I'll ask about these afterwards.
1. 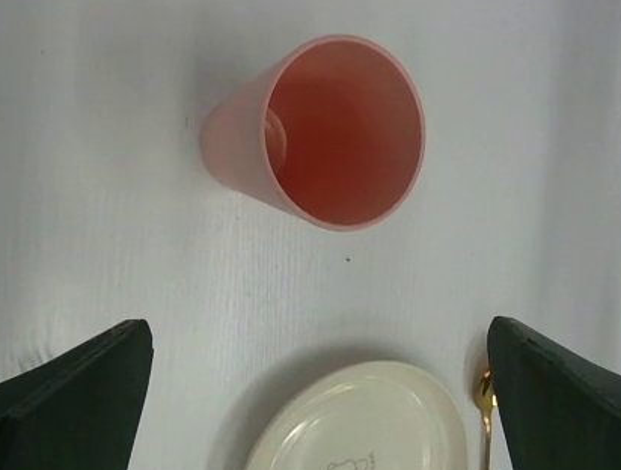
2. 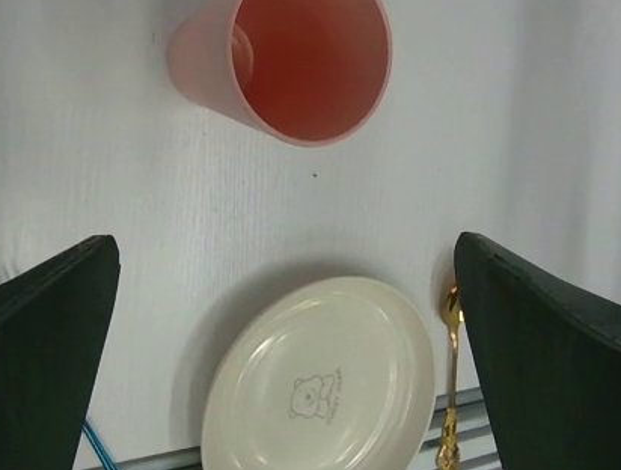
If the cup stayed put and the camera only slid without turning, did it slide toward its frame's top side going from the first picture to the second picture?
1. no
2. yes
1
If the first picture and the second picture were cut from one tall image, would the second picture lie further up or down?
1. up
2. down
2
